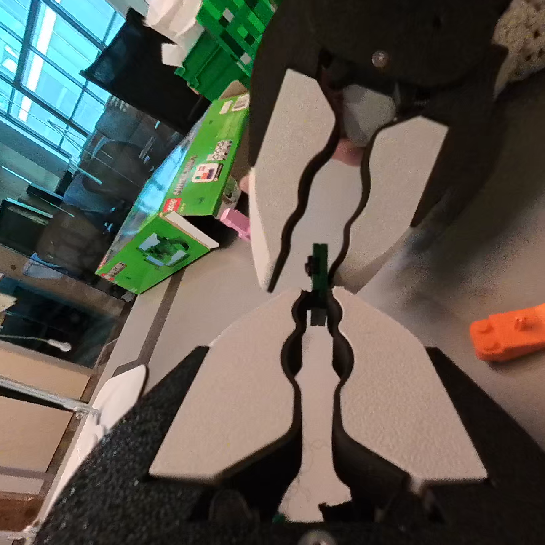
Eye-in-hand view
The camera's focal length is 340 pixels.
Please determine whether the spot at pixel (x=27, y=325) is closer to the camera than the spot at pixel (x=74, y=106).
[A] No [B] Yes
B

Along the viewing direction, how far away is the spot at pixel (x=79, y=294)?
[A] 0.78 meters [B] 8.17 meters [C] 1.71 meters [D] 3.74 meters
D

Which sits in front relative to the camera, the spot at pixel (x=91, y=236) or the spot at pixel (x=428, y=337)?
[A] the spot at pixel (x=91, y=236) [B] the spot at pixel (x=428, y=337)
B

